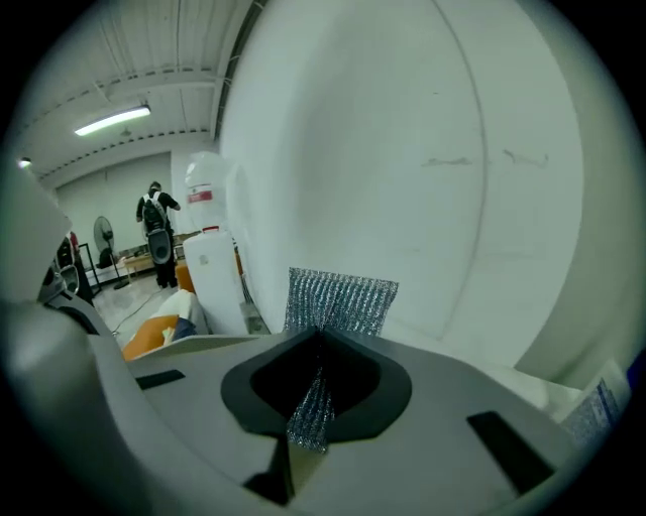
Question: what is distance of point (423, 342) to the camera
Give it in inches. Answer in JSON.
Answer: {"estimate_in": 6.0}

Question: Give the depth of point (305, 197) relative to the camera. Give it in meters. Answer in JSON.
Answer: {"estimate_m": 0.305}

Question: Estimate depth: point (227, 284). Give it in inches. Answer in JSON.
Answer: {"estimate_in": 37.8}

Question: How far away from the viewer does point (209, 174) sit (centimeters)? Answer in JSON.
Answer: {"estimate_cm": 76.2}

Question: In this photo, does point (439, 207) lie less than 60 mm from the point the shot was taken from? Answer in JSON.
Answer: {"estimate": false}

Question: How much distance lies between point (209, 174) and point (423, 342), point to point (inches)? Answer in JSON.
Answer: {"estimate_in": 47.5}

